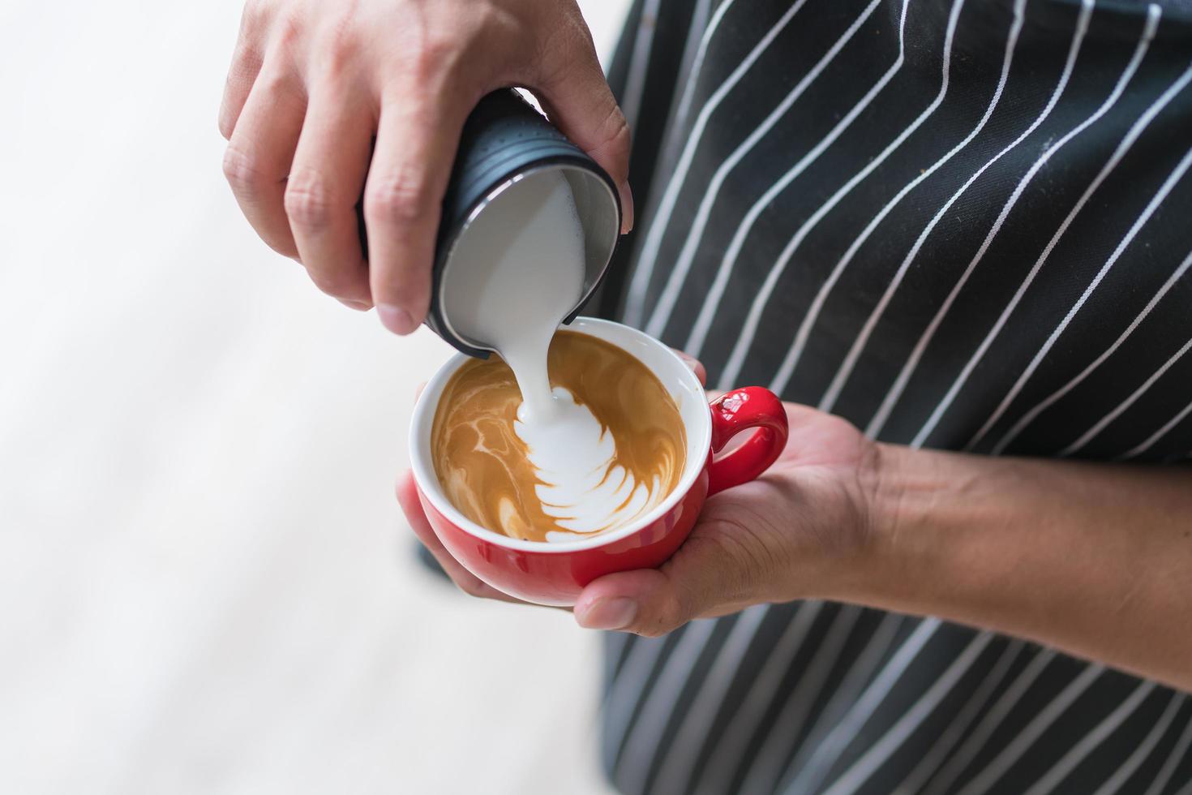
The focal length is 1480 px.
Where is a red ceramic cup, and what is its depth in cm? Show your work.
Location: (639, 536)
Endpoints: (446, 543), (786, 415)
Span in the image = √((786 - 446)² + (543 - 415)²) = 363 px
Actual span ≈ 12.3 cm
Depth = focal length · actual span / span in the image = 1480 · 12.3 / 363 = 50.1 cm
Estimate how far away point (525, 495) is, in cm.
52.1
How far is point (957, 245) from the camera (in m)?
0.539
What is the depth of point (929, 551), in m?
0.586
